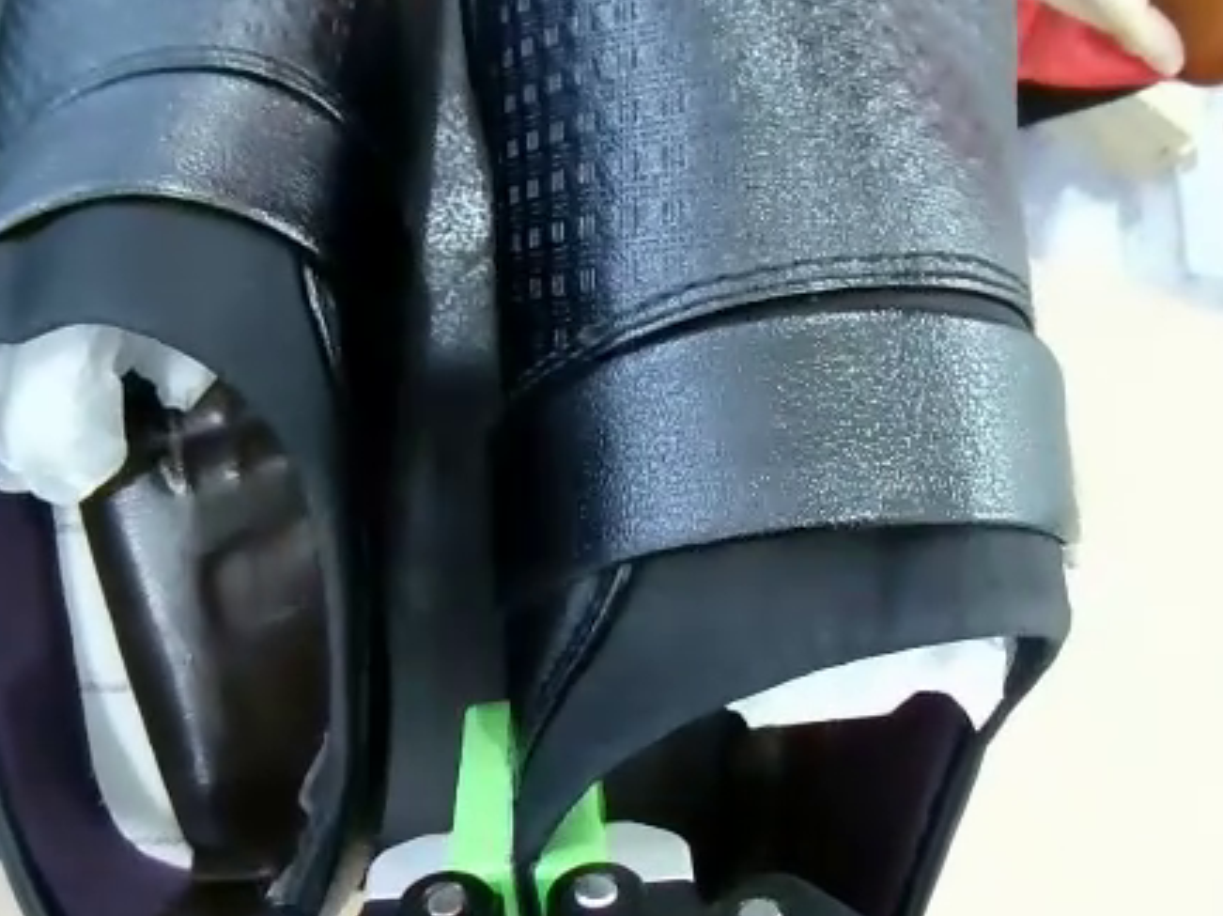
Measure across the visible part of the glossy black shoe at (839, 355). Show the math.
Physical size ≈ 6.3 cm
Opposite edges: (506, 374), (1041, 345)
Size in pixels = √((1041 - 506)² + (374 - 345)²) = 536 px
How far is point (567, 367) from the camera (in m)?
0.113
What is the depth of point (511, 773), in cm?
11.7
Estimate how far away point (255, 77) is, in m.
0.124
